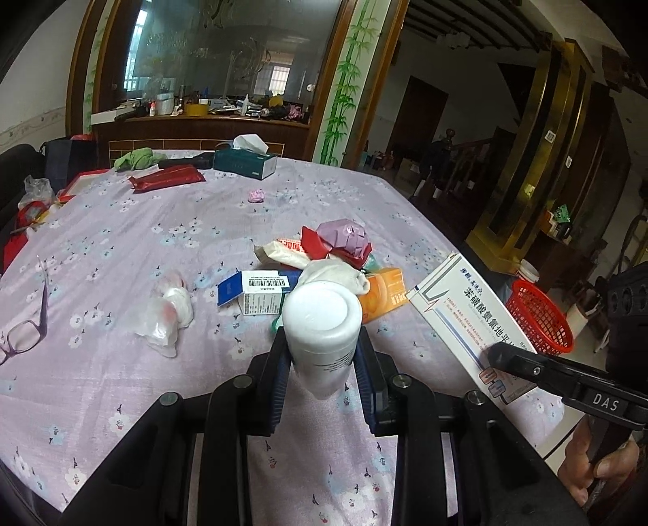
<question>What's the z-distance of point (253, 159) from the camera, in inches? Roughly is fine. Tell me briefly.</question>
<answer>Measured from the camera, point (253, 159) is 21 in away.</answer>
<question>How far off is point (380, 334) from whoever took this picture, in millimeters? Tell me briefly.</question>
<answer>Along the camera's viewing axis, point (380, 334) is 269 mm out.</answer>
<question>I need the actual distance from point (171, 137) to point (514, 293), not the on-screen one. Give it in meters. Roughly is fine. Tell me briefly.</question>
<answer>The actual distance between point (171, 137) and point (514, 293) is close to 1.35 m.</answer>
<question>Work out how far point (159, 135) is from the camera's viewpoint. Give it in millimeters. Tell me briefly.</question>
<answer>From where the picture was taken, point (159, 135) is about 854 mm away.</answer>
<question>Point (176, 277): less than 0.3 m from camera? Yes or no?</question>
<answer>Yes.</answer>
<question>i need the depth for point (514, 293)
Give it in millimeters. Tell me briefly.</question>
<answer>Point (514, 293) sits 374 mm from the camera.</answer>
